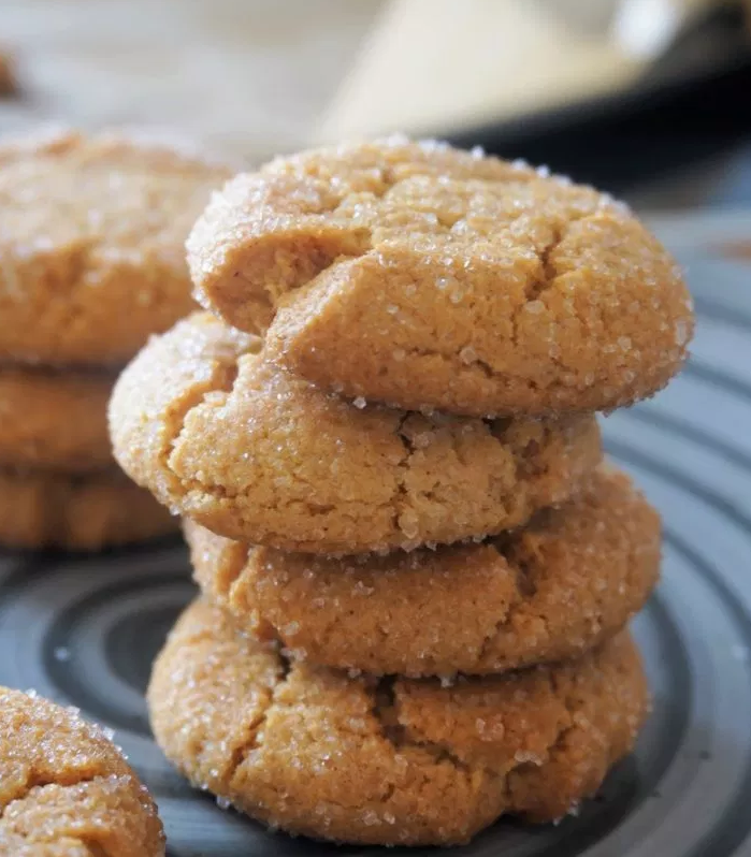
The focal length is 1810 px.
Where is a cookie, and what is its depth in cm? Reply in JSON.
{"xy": [445, 279], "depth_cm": 23.9}
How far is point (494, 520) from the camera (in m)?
0.253
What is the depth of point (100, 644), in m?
0.314
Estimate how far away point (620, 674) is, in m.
0.283
